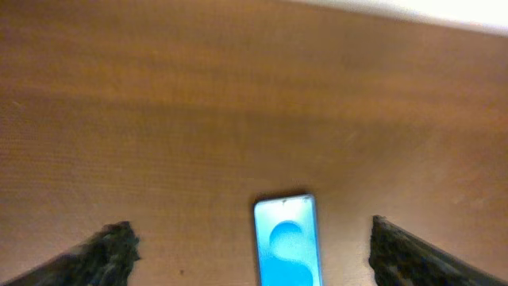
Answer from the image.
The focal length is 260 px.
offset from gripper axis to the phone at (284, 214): 4 cm right and 14 cm down
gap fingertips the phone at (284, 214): 22 cm
